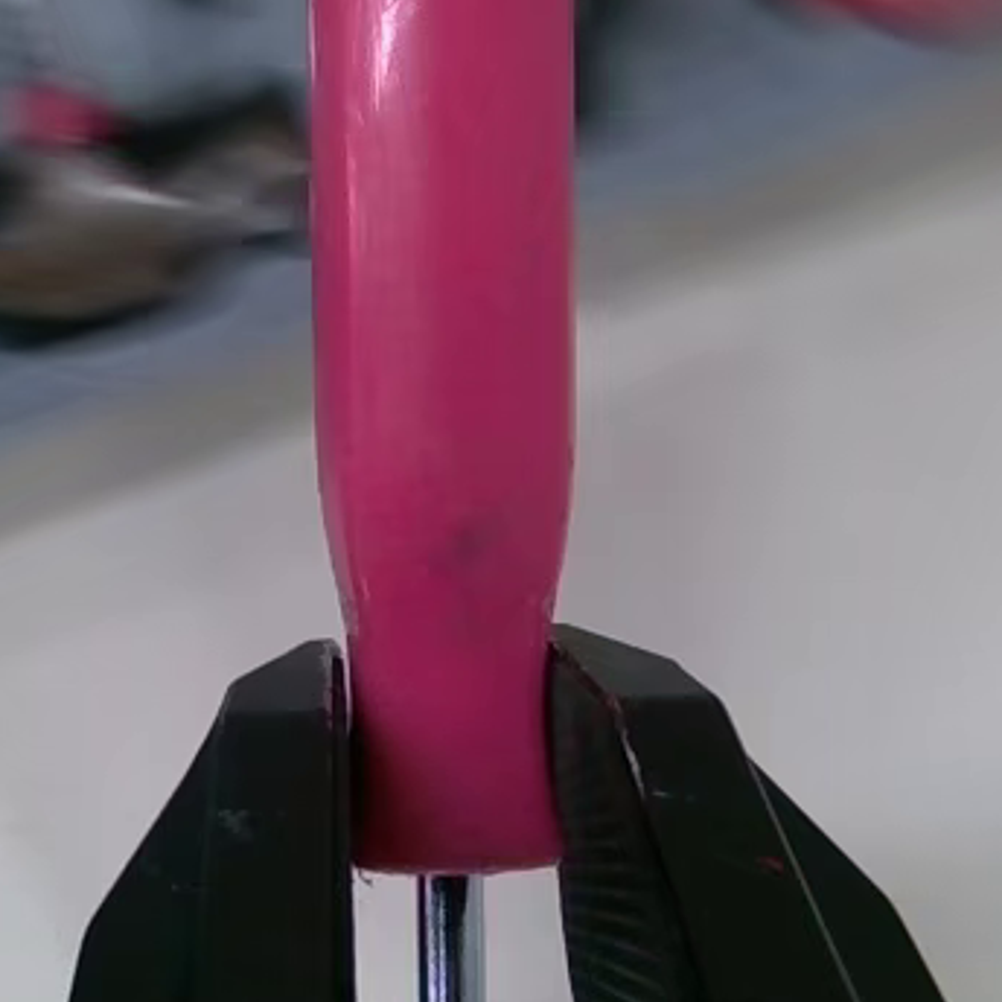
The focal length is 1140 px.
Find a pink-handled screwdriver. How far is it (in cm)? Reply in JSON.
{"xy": [444, 318], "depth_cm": 8.3}
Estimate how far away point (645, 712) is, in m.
0.078
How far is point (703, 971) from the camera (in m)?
0.060
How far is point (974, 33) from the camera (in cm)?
15.9
